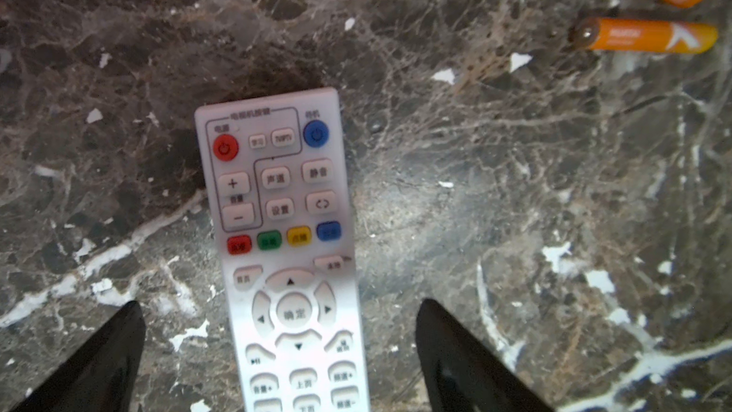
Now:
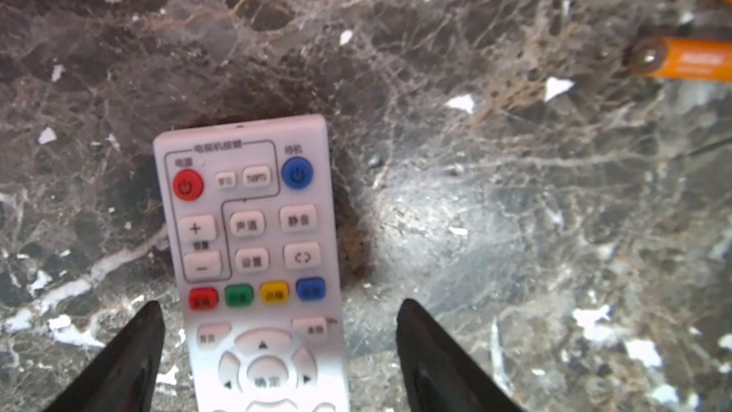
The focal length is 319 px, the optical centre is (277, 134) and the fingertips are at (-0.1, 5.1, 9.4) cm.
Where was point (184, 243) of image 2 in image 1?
[222, 197]
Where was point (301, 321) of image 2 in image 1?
[322, 260]
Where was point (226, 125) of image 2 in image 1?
[254, 98]
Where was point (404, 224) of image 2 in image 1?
[401, 180]
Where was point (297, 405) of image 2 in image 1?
[320, 334]
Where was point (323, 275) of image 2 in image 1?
[339, 218]
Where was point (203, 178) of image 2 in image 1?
[238, 141]
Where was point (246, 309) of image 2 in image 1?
[275, 252]
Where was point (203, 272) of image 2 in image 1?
[239, 221]
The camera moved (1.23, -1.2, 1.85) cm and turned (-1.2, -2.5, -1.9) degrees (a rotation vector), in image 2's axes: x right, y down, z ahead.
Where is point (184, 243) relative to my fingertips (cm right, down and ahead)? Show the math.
Same point in image 1: (222, 197)
Lens distortion: small
Corrected for the turn = (222, 197) rotated by (1.2, 2.5, 1.9) degrees = (234, 188)
Shift in y = 188 - 243 = -55 px
Pixels from centre = 188 - 134 = 54 px
Depth = (focal length · move down - pixels from centre · move ahead) / shift = (319 · (-1.2) - 54 · 1.85) / (-55) = (-382.8 - 99.9) / (-55) = -482.7 / (-55) = 8.8 cm
Right of the camera ≈ -2.5 cm
Down from the camera ≈ 2.8 cm
Offset = (right, down, depth) - fingertips = (-2.5, 2.8, 8.8) - (-0.1, 5.1, 9.4) = (-2.4, -2.3, -0.6) cm
Between the fingers? no
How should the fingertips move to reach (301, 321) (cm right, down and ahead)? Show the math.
Same point in image 1: (322, 260)
Lens distortion: small
Corrected for the turn = (322, 260) rotated by (1.2, 2.5, 1.9) degrees = (332, 255)
Shift in y = 255 - 321 = -66 px
Pixels from centre = 255 - 134 = 121 px
Depth = (focal length · move down - pixels from centre · move ahead) / shift = (319 · (-1.2) - 121 · 1.85) / (-66) = (-382.8 - 223.85) / (-66) = -606.65 / (-66) = 9.2 cm
Right of the camera ≈ 0.7 cm
Down from the camera ≈ 5.1 cm
Offset = (right, down, depth) - fingertips = (0.7, 5.1, 9.2) - (-0.1, 5.1, 9.4) = (0.8, 0.0, -0.2) cm
Between the fingers? yes
